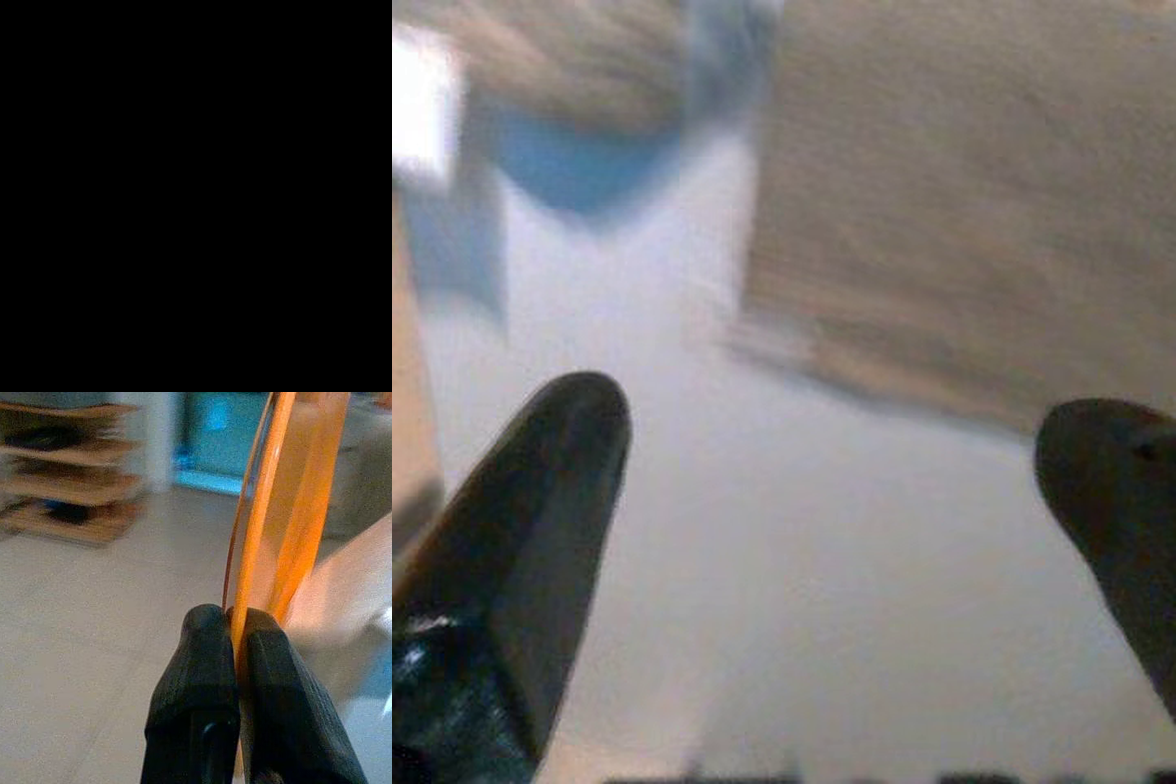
[request] I need to know: is pixel x=309, y=526 nearer the camera than pixel x=207, y=648 is?
1) Yes
2) No
[reply] 2) No
[request] Under 2.8 cm from the camera, pixel x=229, y=656?
1) Yes
2) No
[reply] 2) No
[request] What's the distance to pixel x=318, y=571 from the camera position?
1) 11.8 cm
2) 43.6 cm
3) 22.7 cm
4) 6.1 cm
[reply] 3) 22.7 cm
[request] Any idea how far pixel x=309, y=526 is from pixel x=349, y=572?
1) 4.1 cm
2) 7.3 cm
[reply] 1) 4.1 cm
[request] What's the distance between pixel x=229, y=656 and pixel x=348, y=570?
1) 7.2 cm
2) 18.1 cm
3) 11.4 cm
[reply] 2) 18.1 cm
[request] Give the depth of pixel x=348, y=570 relative to the camera.
1) 100.5 cm
2) 60.5 cm
3) 36.4 cm
4) 21.9 cm
[reply] 4) 21.9 cm
[request] Check whether the distance from the camera to pixel x=349, y=572 exceeds 10 cm.
1) Yes
2) No
[reply] 1) Yes
[request] Depth of pixel x=374, y=600 from the viewer?
1) 10.4 cm
2) 22.7 cm
3) 15.4 cm
[reply] 2) 22.7 cm
